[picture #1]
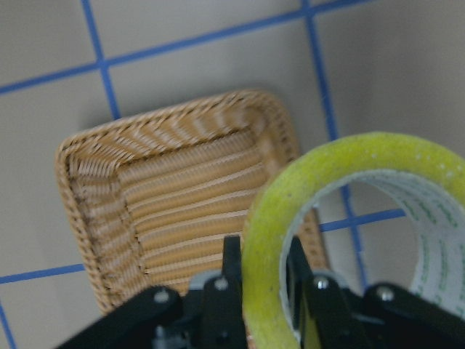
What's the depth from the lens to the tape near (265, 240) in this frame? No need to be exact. Around 134 millimetres
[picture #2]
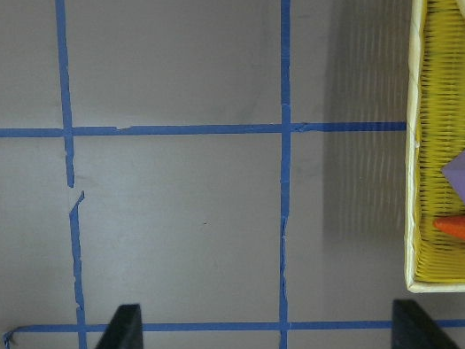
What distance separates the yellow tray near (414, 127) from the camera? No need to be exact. Around 384 millimetres
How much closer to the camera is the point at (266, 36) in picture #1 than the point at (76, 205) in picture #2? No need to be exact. 100 millimetres
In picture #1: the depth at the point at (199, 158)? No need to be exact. Around 397 millimetres
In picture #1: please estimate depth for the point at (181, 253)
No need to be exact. Around 415 millimetres
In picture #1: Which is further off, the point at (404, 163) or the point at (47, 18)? The point at (47, 18)
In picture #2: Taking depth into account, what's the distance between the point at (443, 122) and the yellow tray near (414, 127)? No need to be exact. Around 86 millimetres
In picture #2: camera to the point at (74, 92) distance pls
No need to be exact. Around 450 millimetres
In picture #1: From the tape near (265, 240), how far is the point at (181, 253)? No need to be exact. Around 300 millimetres
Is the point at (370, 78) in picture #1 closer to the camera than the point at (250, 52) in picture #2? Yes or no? Yes
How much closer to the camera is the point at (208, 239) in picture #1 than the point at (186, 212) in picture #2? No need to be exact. 66 millimetres
